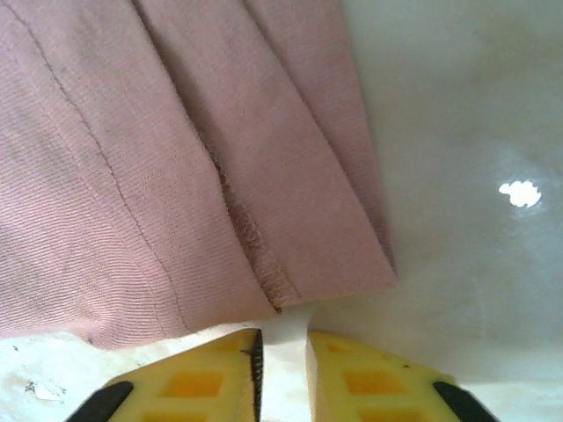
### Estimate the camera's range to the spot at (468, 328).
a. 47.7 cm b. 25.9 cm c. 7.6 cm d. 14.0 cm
c

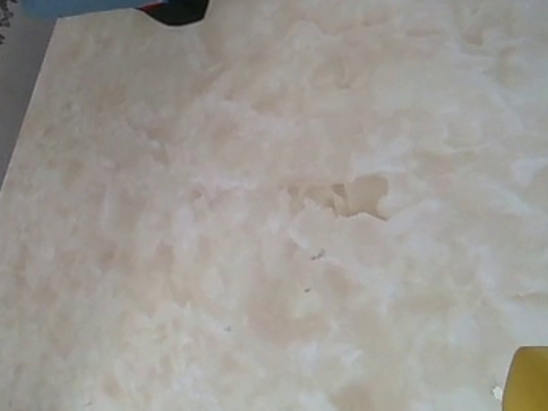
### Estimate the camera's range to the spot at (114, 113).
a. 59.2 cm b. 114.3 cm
a

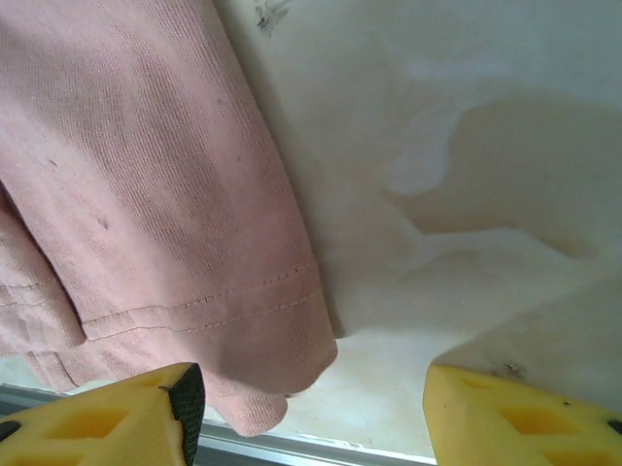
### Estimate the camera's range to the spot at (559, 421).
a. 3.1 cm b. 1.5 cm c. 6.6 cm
c

